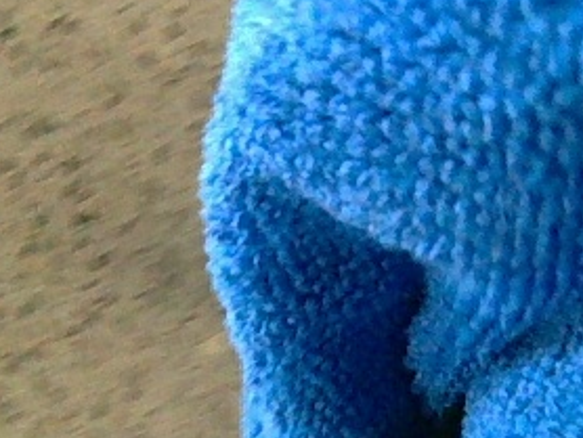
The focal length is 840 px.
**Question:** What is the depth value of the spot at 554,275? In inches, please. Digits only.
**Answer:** 2.4

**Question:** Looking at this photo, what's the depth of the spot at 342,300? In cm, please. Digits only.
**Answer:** 7.5

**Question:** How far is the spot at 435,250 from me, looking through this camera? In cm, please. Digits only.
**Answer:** 6.3

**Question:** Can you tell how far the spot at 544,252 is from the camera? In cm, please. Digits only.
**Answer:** 5.9

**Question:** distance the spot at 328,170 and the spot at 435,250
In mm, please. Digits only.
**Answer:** 10

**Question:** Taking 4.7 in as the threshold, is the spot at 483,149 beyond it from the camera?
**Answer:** no

